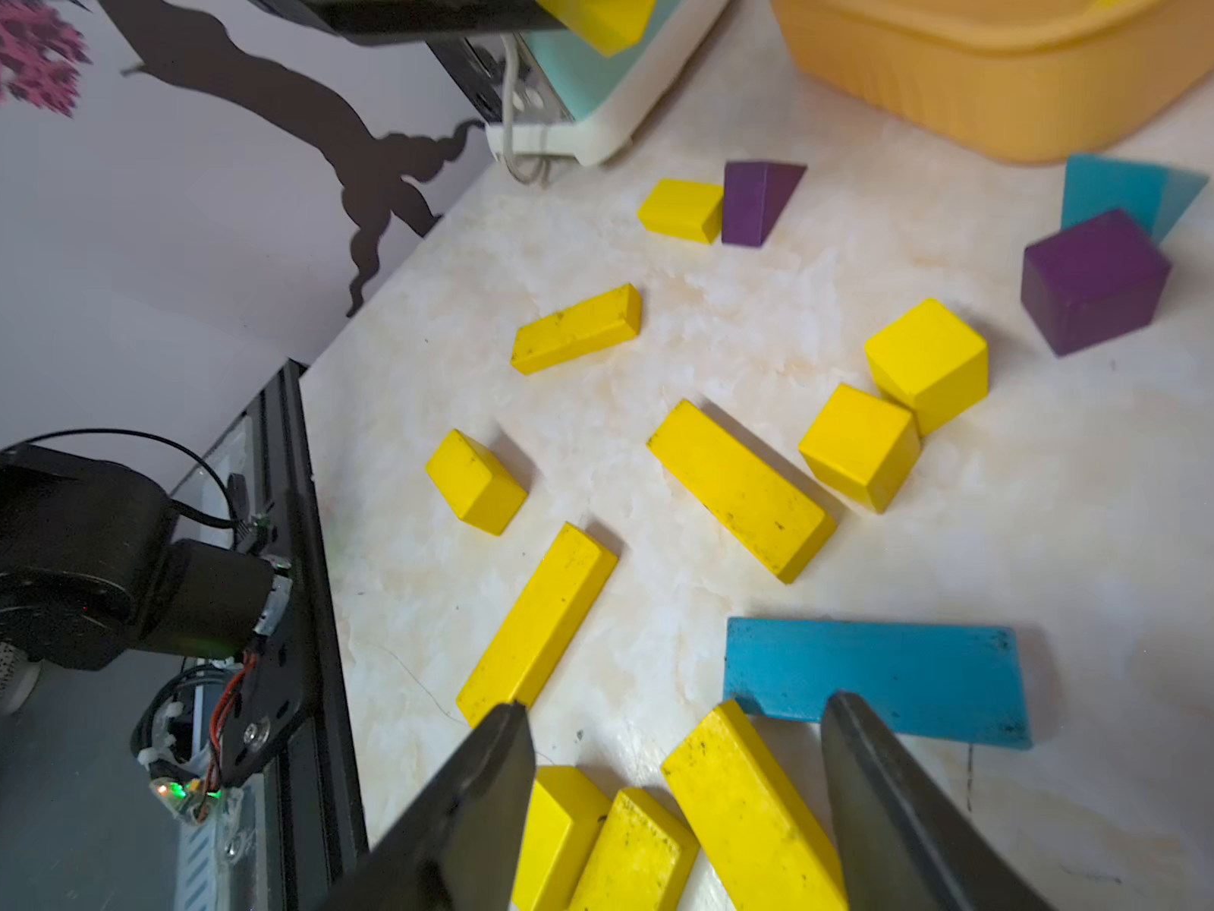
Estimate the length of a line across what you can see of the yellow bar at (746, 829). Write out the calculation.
True size ≈ 3.3 cm
Edges: (706, 854), (800, 797)
Size in pixels = sqrt((800 - 706)^2 + (854 - 797)^2) = 110 px
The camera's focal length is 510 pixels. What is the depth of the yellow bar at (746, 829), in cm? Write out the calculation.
Depth = focal length * true size / size in pixels = 510 * 3.3 / 110 = 15.3 cm
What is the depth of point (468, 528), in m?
0.306
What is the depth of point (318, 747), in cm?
28.4
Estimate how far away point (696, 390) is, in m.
0.266
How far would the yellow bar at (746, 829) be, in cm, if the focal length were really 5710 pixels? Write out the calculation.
Depth = focal length * true size / size in pixels = 5710 * 3.3 / 110 = 171.3 cm
